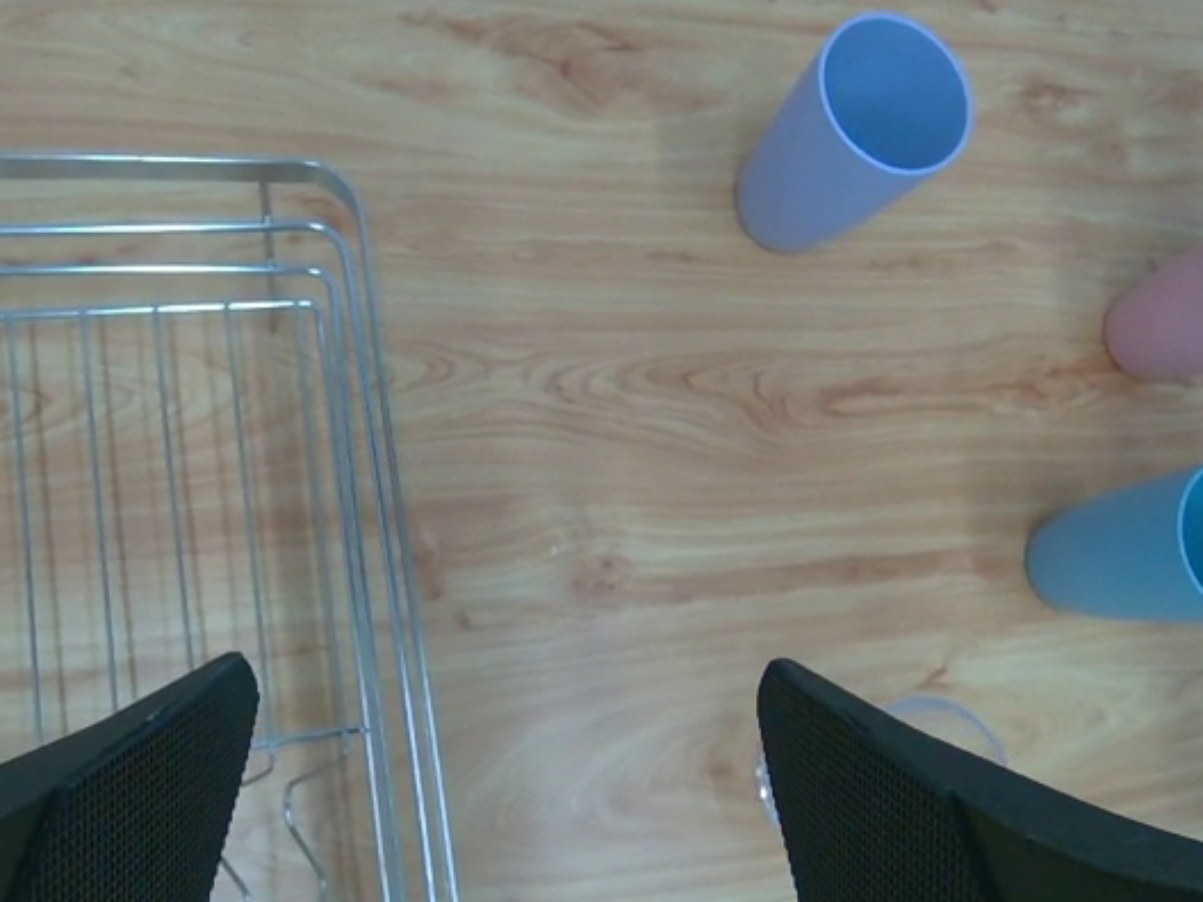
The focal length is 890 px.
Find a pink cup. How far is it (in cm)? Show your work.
Position in the image: (1169, 313)
Endpoints: (1164, 267), (1164, 376)
Apparent size = 376 - 267 = 109 px
True size: about 6.5 cm
Distance from the camera = focal length * true size / apparent size = 890 * 6.5 / 109 = 53.1 cm
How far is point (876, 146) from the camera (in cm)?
45.4
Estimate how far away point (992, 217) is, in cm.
53.1
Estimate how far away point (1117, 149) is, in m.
0.561
